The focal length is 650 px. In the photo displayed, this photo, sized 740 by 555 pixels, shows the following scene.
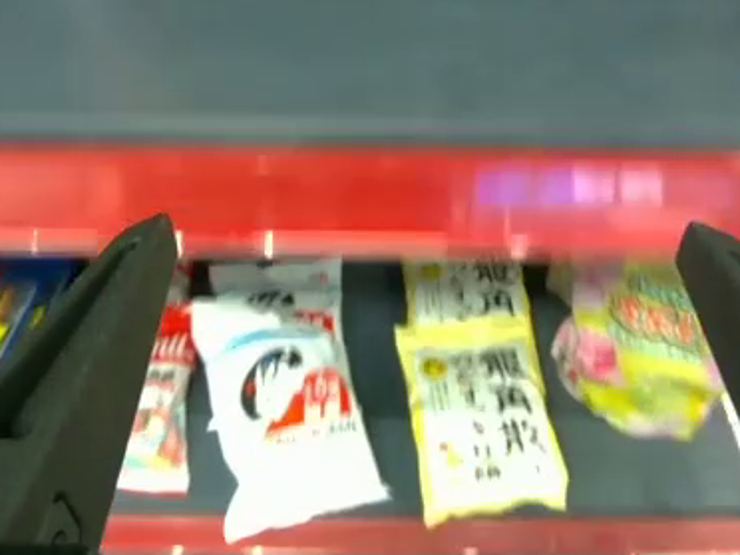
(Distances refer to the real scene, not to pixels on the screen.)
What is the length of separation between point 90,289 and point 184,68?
0.182m

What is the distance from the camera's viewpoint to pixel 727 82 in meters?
0.258

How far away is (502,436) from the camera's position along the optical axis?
543 millimetres

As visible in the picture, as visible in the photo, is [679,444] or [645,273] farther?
[679,444]

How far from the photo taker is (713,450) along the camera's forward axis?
0.562 metres

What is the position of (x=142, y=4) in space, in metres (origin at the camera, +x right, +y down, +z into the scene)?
(-0.103, -0.124, 0.296)

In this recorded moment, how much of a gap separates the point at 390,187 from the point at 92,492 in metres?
0.168

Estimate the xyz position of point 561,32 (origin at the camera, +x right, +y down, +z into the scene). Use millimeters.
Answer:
(84, -107, 281)

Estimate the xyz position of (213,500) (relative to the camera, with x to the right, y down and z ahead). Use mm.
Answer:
(-124, 178, 524)

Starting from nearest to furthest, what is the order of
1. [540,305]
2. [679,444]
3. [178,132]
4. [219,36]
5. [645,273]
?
[178,132]
[219,36]
[645,273]
[679,444]
[540,305]

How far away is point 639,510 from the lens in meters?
0.531

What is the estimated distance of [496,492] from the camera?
1.694ft

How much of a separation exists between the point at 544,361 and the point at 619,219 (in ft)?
1.257

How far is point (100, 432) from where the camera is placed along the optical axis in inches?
3.70

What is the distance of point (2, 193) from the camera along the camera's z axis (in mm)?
244

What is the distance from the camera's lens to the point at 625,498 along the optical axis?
1.758ft

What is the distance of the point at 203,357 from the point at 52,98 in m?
0.323

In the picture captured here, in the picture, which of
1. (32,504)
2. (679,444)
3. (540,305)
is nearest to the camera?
(32,504)

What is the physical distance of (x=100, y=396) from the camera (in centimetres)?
9.4

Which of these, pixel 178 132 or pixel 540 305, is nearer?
pixel 178 132

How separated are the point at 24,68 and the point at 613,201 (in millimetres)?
239

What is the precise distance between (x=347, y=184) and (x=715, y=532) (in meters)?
0.488

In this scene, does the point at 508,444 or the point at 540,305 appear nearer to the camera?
the point at 508,444
